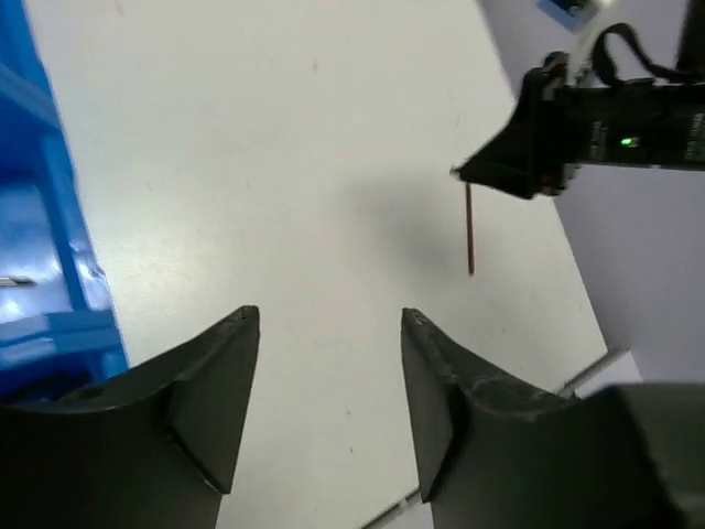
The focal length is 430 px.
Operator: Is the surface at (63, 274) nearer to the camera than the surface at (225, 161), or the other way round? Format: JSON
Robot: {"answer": "surface at (63, 274)"}
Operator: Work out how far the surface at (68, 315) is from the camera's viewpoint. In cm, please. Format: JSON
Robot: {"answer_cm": 24}
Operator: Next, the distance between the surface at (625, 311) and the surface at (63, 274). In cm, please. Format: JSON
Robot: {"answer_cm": 78}
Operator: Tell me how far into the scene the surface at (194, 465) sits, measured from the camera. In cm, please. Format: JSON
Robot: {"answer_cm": 9}
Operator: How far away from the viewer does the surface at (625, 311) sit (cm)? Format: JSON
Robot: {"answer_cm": 71}
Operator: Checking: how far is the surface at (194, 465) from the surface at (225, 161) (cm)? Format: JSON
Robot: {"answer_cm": 37}
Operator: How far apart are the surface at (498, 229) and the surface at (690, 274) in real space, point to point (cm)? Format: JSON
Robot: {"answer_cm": 30}
